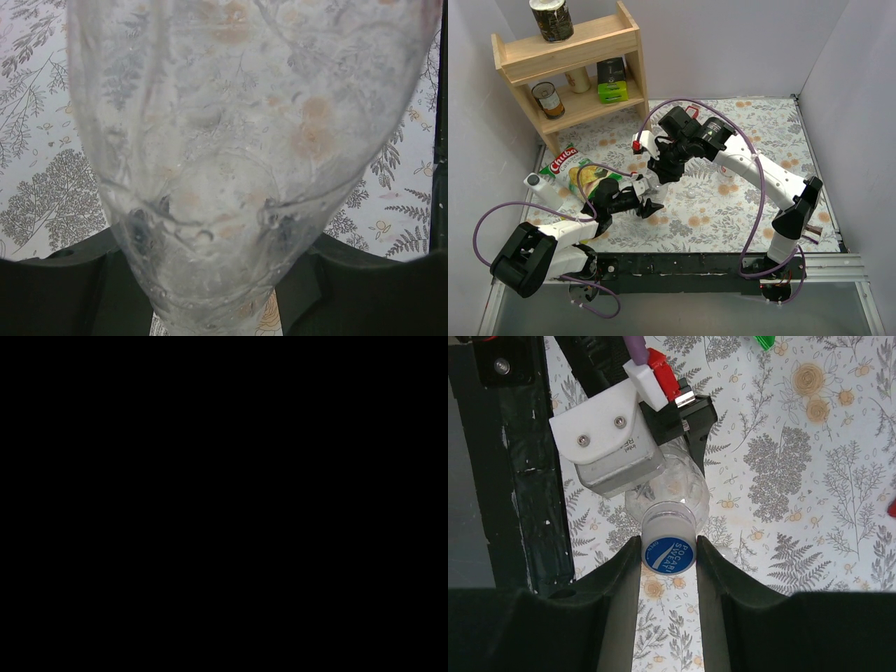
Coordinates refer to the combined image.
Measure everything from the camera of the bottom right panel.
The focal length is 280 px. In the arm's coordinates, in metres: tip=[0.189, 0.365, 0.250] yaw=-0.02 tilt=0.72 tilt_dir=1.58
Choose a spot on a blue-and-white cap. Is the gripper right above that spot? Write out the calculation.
Blue-and-white cap: pixel (668, 554)
Going straight down, the gripper lands at: (669, 542)
Error right in the image ≈ 0.000 m
Error up in the image ≈ -0.002 m
Image right, in the arm's axes = (cos(yaw), sin(yaw)) = (cos(-0.02), sin(-0.02)) = (1.000, -0.020)
Image up, in the arm's axes = (-sin(yaw), cos(yaw)) = (0.020, 1.000)
Move = error right * image right + error up * image up = 0.000 * (1.000, -0.020) + (-0.002) * (0.020, 1.000) = (0.000, -0.002) m
Goal = tip + move = (0.189, 0.365) + (0.000, -0.002) = (0.189, 0.363) m
Length of the move = sqrt(0.000^2 + (-0.002)^2) = 0.002 m
Lined up (within 0.02 m)? 0.002 < 0.02, so yes
